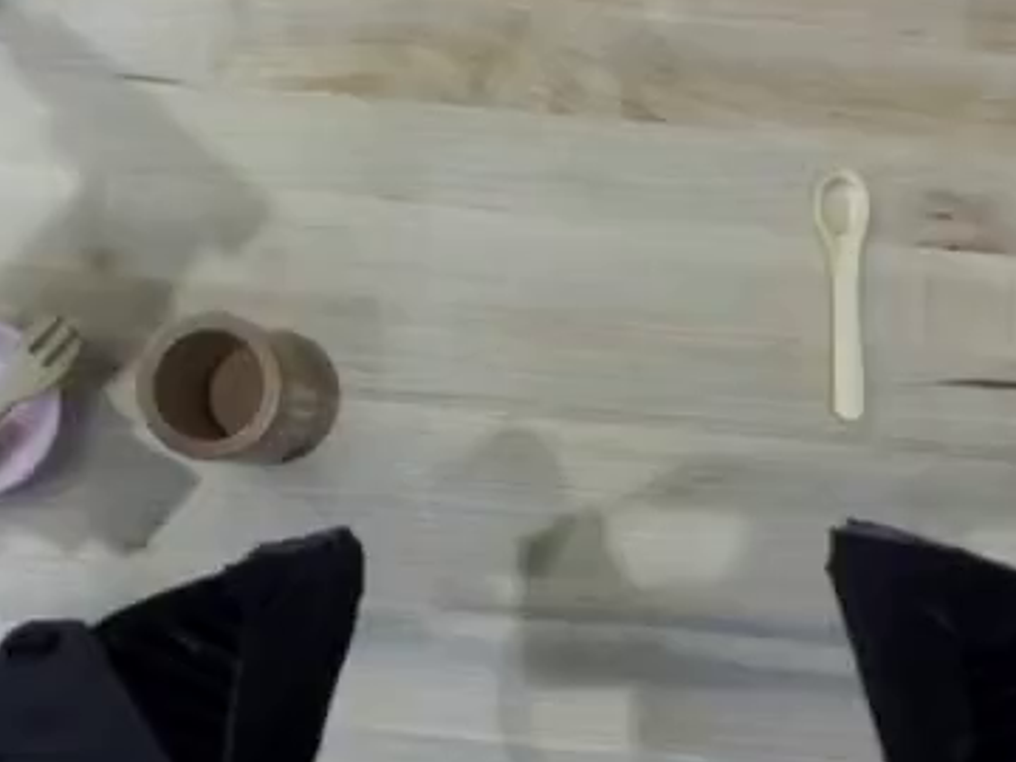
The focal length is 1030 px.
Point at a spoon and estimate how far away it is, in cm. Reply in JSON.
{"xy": [848, 289], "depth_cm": 46.0}
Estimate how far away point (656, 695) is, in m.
0.458
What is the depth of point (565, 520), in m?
0.460
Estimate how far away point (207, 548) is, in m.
0.460
